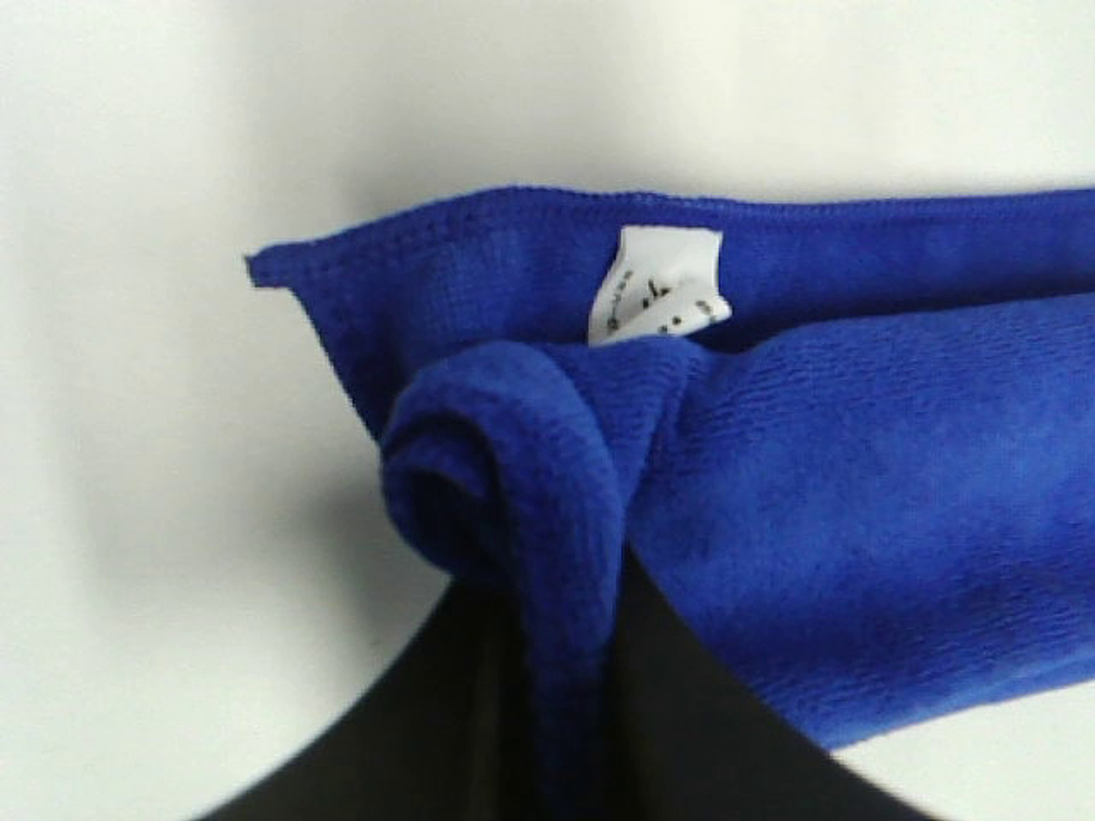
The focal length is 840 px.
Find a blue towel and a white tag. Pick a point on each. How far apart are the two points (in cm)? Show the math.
Blue towel: pixel (846, 471), depth ≈ 14.9 cm
White tag: pixel (659, 289), depth ≈ 14.8 cm
Gap across the image ≈ 4.6 cm
Depth gap = 14.9 - 14.8 = 0.1 cm
Straight-line distance = √(gap across the image² + depth gap²) = √(4.6² + 0.1²) = 4.6 cm
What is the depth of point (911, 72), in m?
0.18
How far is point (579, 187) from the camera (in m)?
0.16
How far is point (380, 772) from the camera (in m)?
0.07
